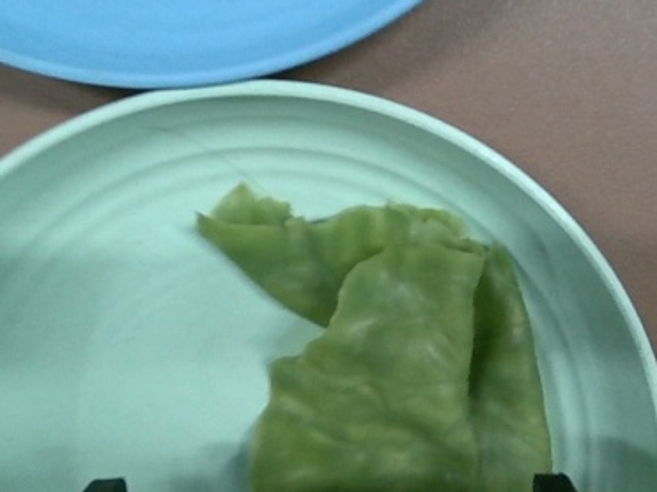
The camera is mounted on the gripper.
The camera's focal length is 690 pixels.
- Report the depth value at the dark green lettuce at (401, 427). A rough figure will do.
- 180 mm.
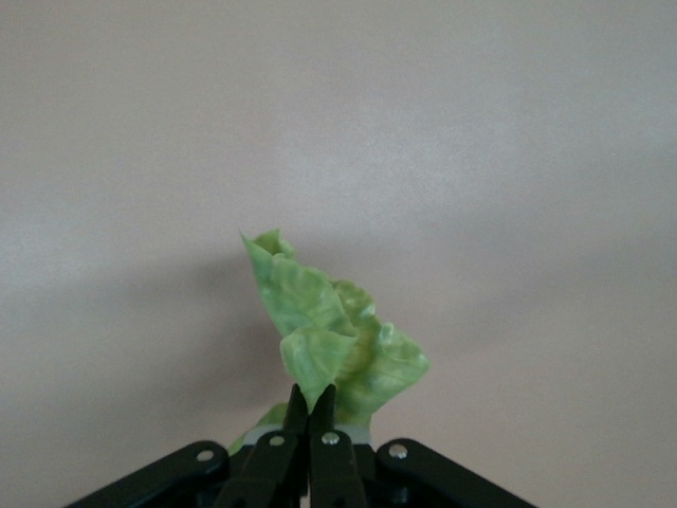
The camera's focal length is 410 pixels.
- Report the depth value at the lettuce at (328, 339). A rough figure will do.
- 142 mm.
